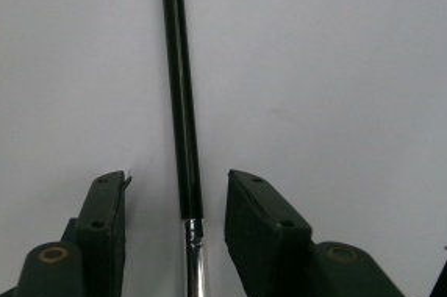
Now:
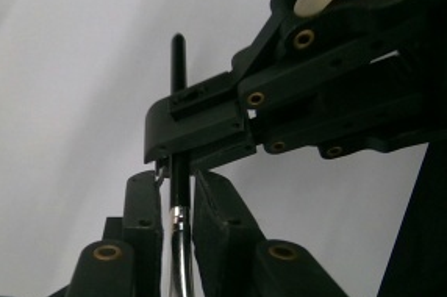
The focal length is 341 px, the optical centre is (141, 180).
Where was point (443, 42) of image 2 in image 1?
moved
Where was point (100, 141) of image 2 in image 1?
out of view
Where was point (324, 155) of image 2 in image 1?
moved
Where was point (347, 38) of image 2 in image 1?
moved
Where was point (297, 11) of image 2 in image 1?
moved
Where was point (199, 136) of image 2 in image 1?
moved
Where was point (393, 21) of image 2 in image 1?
moved
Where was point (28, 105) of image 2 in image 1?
out of view
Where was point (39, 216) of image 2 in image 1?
out of view
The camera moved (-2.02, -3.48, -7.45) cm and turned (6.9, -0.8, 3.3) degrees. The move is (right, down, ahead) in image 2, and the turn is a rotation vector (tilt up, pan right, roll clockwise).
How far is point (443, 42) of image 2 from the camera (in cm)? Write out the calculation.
In image 1: it moved, so can't triangulate
Depth by eye ~ 9.6 cm
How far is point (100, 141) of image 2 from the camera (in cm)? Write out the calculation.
In image 1: out of view, so can't triangulate
Depth by eye ~ 20.7 cm
